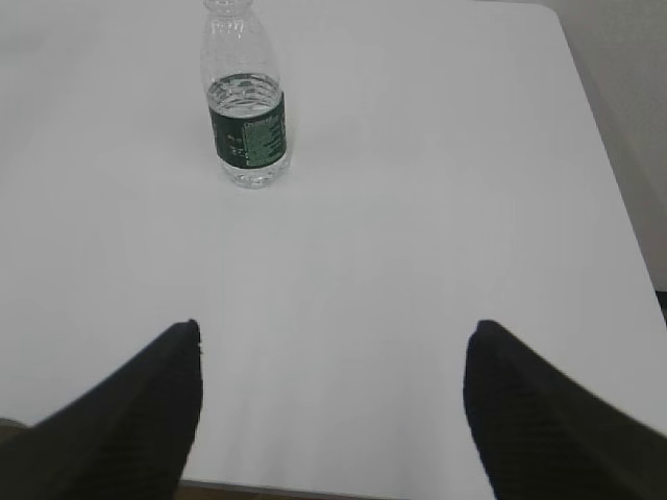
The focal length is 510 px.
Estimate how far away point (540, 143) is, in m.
0.501
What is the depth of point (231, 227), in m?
0.427
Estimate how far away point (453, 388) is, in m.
0.348
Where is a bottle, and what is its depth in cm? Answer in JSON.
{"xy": [240, 68], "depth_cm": 37.4}
